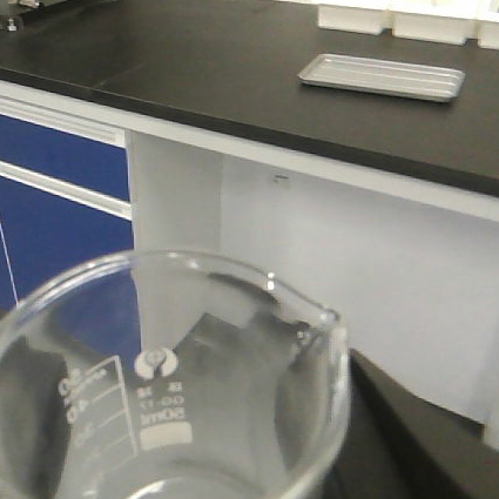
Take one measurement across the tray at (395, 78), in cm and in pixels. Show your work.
Physical size ≈ 24.2 cm
Edges: (305, 67), (459, 87)
Size in pixels = √((459 - 305)² + (87 - 67)²) = 155 px
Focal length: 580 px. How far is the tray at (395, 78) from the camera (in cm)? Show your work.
Distance from the camera = focal length · physical size / size in pixels = 580 · 24.2 / 155 = 90.6 cm
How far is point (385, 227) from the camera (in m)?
1.179
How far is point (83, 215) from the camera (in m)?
1.161
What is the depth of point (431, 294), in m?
1.193
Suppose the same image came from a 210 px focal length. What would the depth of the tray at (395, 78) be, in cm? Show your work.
Distance from the camera = focal length · physical size / size in pixels = 210 · 24.2 / 155 = 32.8 cm
